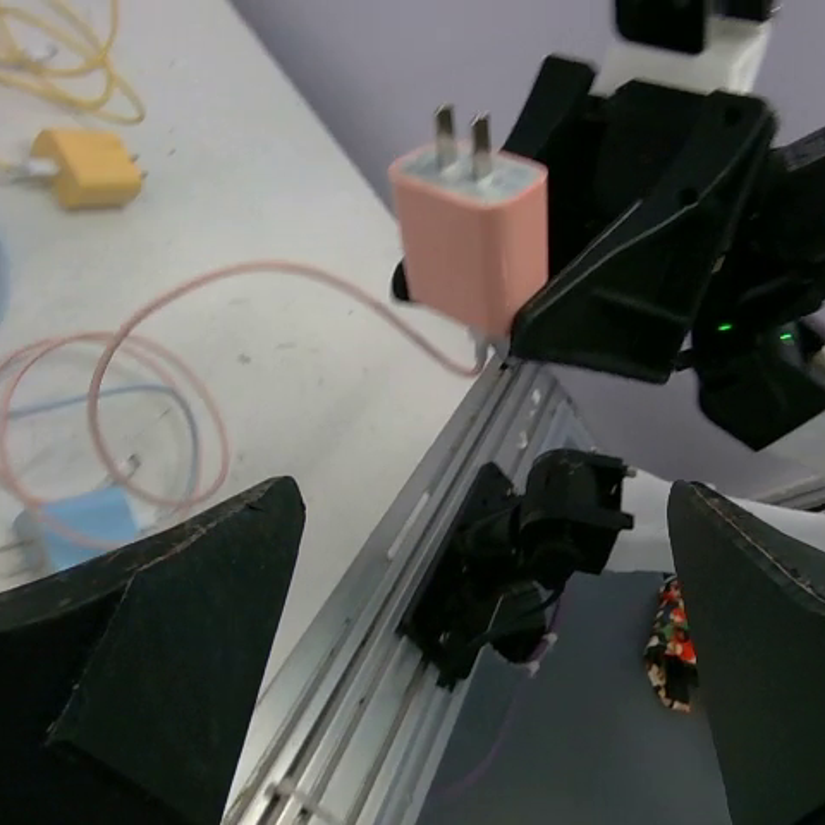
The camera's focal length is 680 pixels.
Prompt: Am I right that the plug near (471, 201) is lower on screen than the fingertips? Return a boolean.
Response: false

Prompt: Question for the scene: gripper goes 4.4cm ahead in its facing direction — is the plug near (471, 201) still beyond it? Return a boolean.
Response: true

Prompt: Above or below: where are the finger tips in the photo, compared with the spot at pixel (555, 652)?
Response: above

